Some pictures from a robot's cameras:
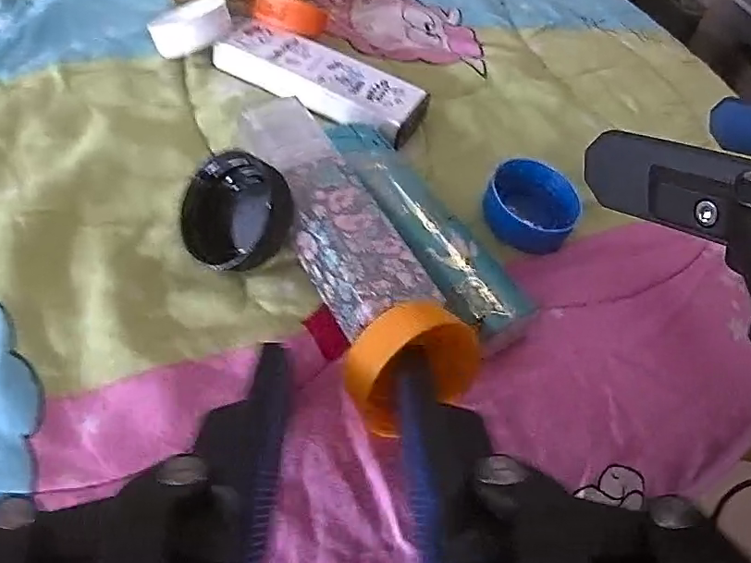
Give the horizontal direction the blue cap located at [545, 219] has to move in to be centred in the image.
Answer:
left
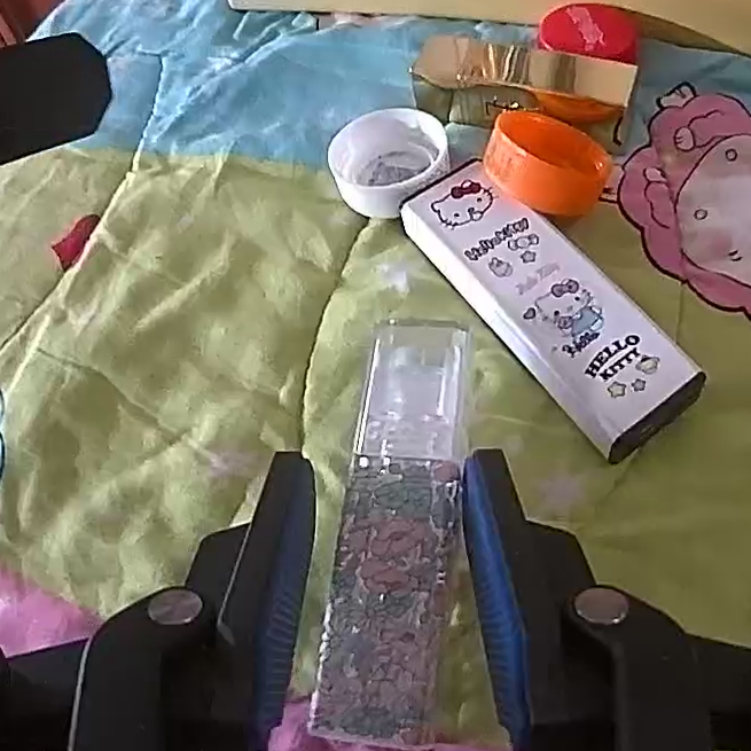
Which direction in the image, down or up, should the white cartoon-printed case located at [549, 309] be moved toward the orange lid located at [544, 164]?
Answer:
up
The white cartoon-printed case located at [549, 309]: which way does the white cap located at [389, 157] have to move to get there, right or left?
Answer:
right
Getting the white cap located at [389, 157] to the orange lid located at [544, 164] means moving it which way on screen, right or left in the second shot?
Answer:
right
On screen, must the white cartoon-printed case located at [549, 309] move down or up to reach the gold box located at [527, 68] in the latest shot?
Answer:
up
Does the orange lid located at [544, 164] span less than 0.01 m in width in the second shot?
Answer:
no
